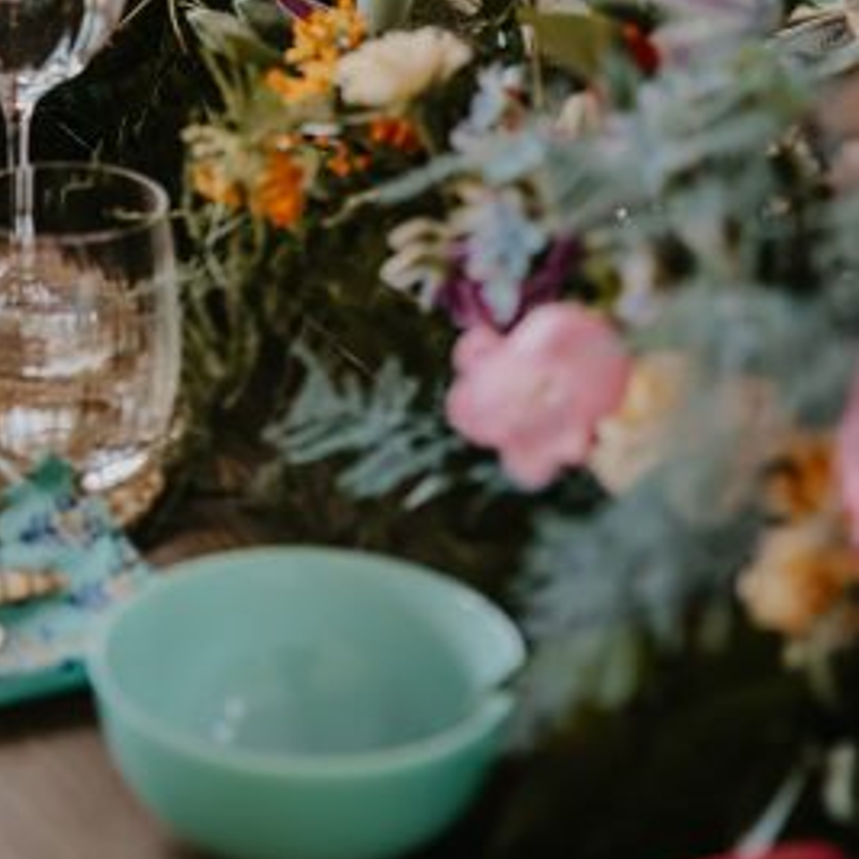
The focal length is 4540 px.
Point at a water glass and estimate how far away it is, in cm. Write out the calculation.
Location: (65, 320)
Opposite edges: (56, 165), (88, 487)
Size in pixels = √((88 - 56)² + (487 - 165)²) = 324 px
Physical size ≈ 10.4 cm
Distance = focal length · physical size / size in pixels = 4540 · 10.4 / 324 = 145.7 cm
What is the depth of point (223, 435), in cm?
152.6
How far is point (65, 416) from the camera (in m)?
1.482
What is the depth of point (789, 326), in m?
1.264
